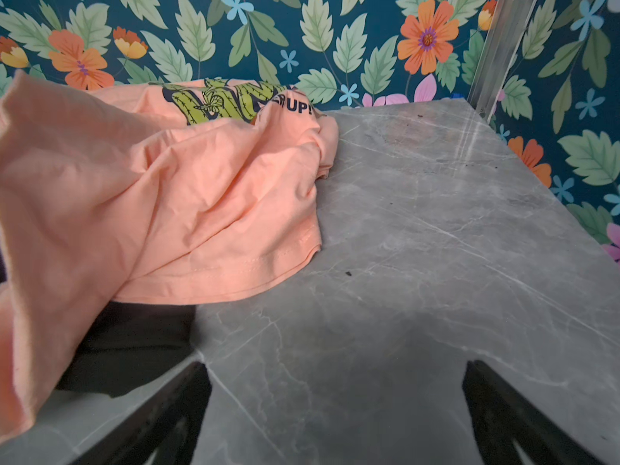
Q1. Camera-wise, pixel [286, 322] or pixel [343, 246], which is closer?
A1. Pixel [286, 322]

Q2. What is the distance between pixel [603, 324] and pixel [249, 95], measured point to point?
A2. ~39.5 centimeters

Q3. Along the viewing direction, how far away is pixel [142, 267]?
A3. ~20.5 centimeters

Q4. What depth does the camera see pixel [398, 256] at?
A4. ~21.9 centimeters

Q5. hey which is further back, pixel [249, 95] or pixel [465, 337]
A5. Pixel [249, 95]

